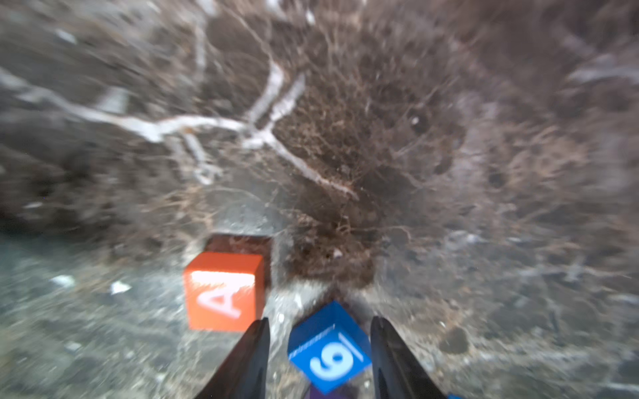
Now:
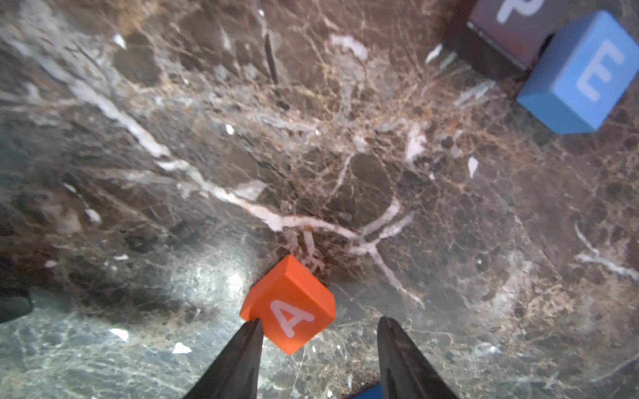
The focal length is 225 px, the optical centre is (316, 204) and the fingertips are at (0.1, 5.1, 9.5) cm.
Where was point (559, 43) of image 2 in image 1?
out of view
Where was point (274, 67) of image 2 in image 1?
out of view
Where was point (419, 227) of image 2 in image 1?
[317, 93]
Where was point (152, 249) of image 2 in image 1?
[53, 191]
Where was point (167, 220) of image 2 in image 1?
[54, 157]
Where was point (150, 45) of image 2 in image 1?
out of view
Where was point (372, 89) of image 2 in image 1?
out of view
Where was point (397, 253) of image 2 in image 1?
[301, 135]
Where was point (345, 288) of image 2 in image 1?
[255, 192]
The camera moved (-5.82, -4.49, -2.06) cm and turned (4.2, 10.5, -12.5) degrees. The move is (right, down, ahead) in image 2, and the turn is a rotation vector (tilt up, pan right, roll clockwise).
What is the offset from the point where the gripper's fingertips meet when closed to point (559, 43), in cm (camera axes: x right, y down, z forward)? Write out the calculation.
Match in image 1: out of view, so can't triangulate
Estimated depth ~ 9.1 cm
Right of the camera ~ 9.9 cm
Down from the camera ~ -6.1 cm
From the fingertips = (right, down, depth) - fingertips = (9.9, -6.1, 9.1) - (0.1, 5.1, 9.5) = (9.8, -11.2, -0.4) cm
Would the fingertips close on that exact spot? no
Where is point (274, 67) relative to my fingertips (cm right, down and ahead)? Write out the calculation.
Match in image 1: out of view, so can't triangulate
Estimated depth ~ 8.9 cm
Right of the camera ~ -1.7 cm
Down from the camera ~ -5.1 cm
From the fingertips = (right, down, depth) - fingertips = (-1.7, -5.1, 8.9) - (0.1, 5.1, 9.5) = (-1.8, -10.2, -0.6) cm
Would the fingertips close on that exact spot? no
